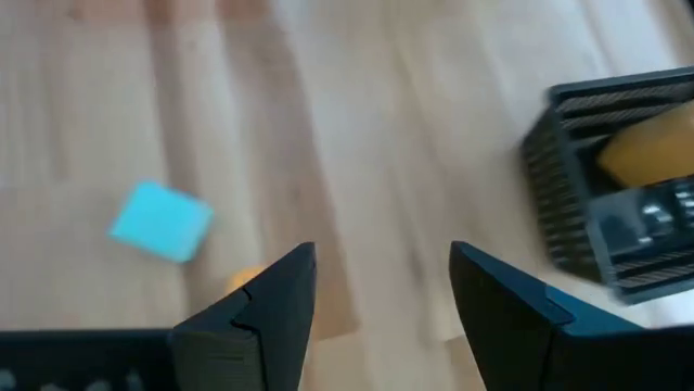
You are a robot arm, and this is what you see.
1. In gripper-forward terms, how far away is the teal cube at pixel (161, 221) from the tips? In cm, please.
5.7
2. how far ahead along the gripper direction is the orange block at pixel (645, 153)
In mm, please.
111
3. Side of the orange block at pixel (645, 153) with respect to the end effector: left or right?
right
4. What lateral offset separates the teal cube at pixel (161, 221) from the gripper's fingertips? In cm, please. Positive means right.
-10.3
